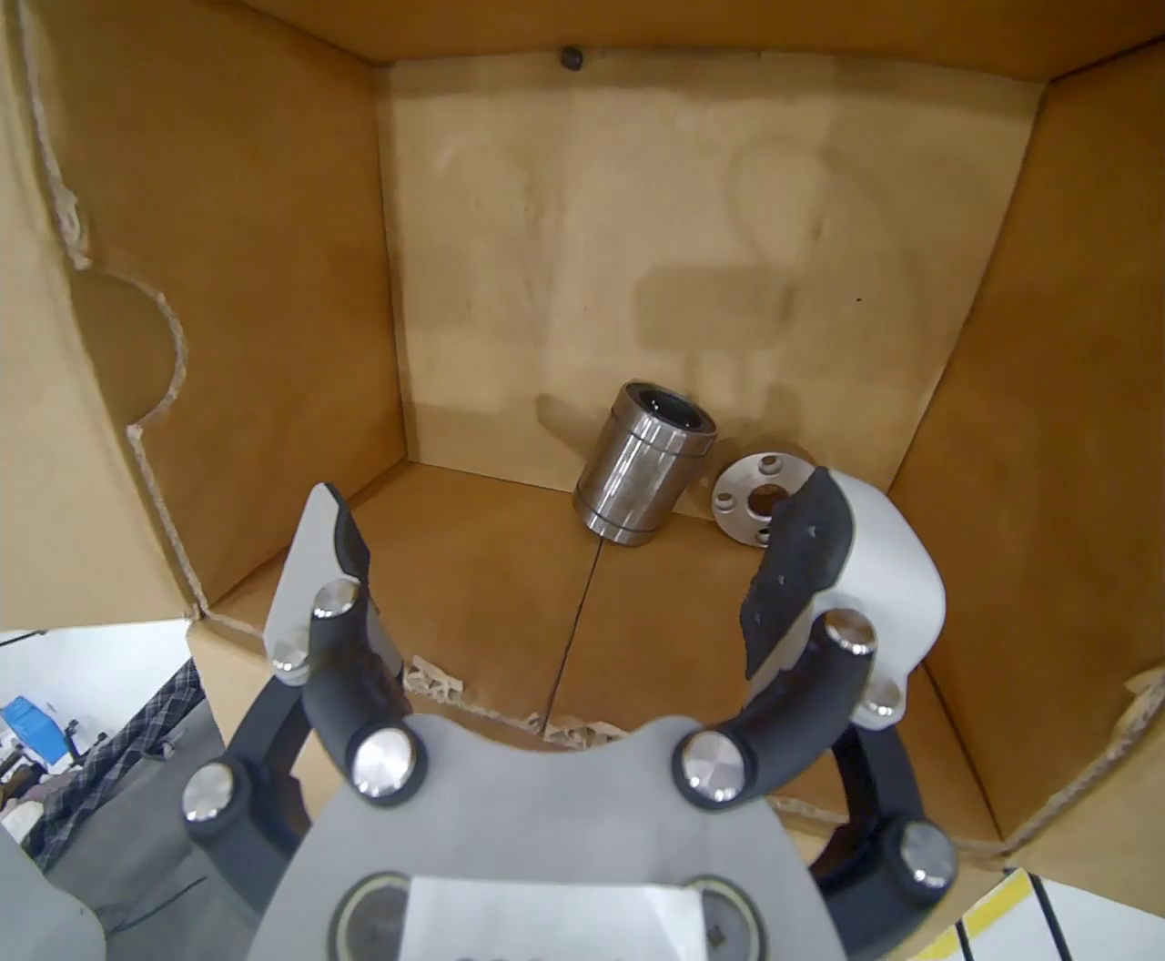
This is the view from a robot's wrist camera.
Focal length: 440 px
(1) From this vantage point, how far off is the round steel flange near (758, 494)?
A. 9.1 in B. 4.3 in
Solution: A. 9.1 in
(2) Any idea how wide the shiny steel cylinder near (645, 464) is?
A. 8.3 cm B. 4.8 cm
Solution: B. 4.8 cm
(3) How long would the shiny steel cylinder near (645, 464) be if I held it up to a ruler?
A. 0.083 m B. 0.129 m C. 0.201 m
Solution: A. 0.083 m
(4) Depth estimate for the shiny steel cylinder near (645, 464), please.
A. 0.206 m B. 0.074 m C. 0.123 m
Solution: A. 0.206 m
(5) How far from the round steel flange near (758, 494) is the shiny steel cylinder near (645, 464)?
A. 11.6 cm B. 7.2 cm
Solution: B. 7.2 cm
